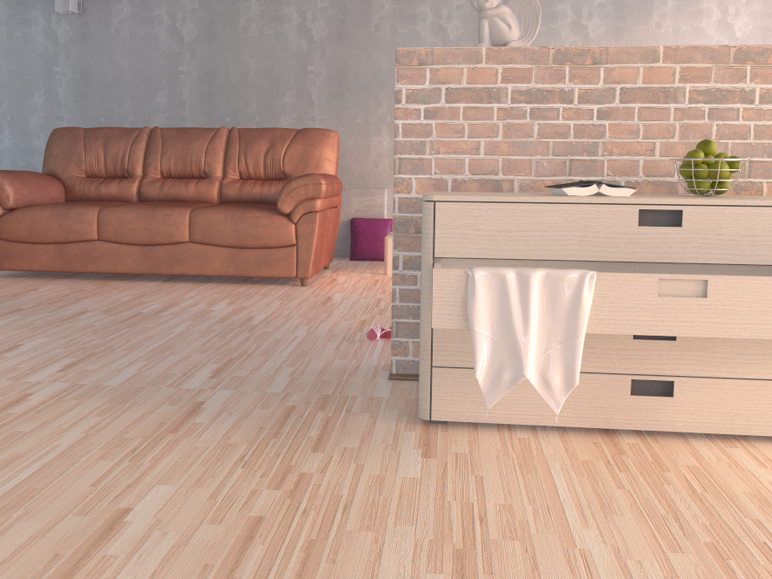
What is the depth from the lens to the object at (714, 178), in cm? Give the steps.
Opposite edges: (674, 170), (742, 168)
Actual size parallel to the image plane ~ 18.7 cm
Apparent size = sqrt((742 - 674)**2 + (170 - 168)**2) = 68 px
Focal length ~ 770 px
Depth = focal length * actual size / apparent size = 770 * 18.7 / 68 = 211.8 cm
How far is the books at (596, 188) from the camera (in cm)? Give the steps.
Opposite edges: (545, 187), (635, 188)
Actual size parallel to the image plane ~ 24.4 cm
Apparent size = sqrt((635 - 545)**2 + (188 - 187)**2) = 90 px
Depth = focal length * actual size / apparent size = 770 * 24.4 / 90 = 208.8 cm
